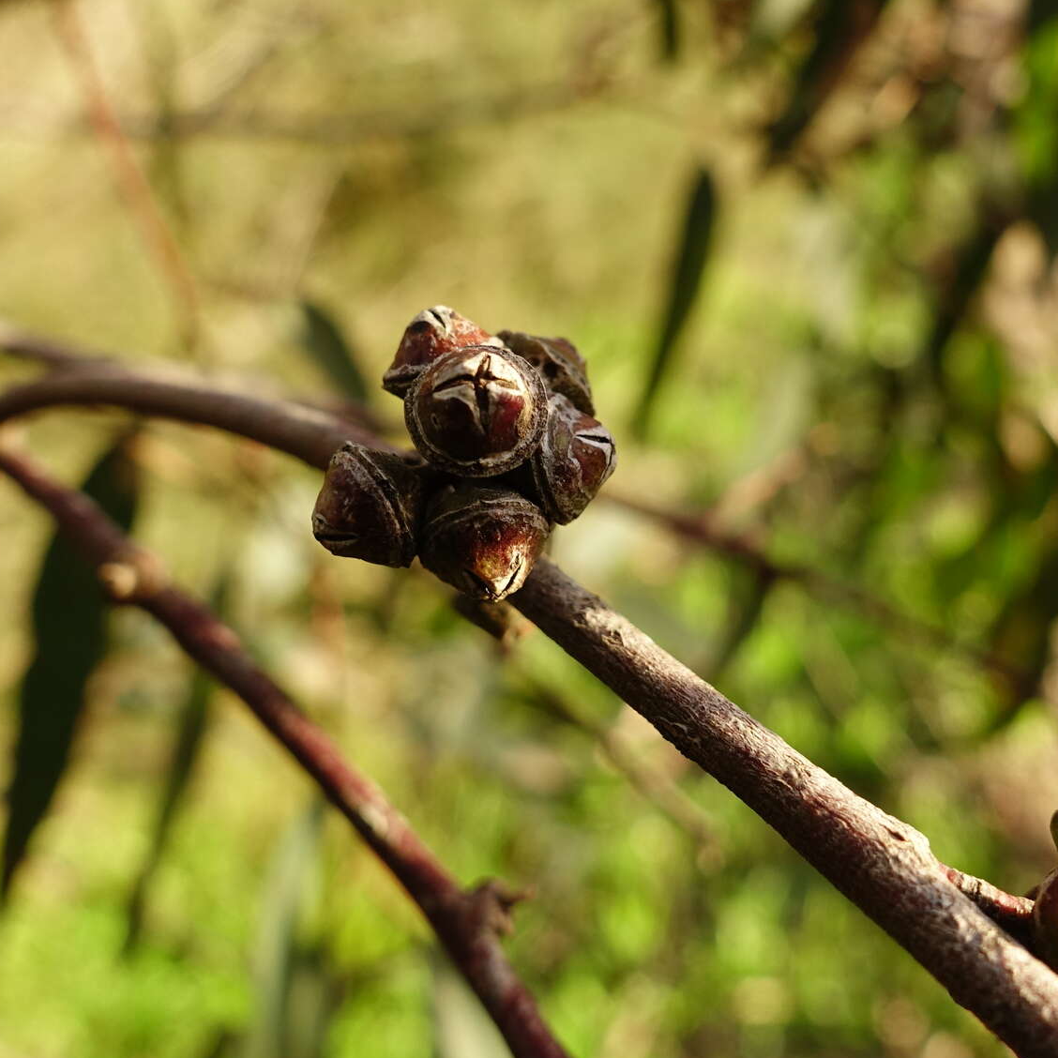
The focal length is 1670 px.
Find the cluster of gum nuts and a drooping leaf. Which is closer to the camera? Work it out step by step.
Cluster of gum nuts: at (469, 456), depth ≈ 7.0 cm
Drooping leaf: at (62, 663), depth ≈ 13.0 cm
Compare the depths: 7.0 < 13.0
Answer: cluster of gum nuts
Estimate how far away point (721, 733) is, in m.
0.064
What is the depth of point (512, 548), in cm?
6.9
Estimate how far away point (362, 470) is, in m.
0.071
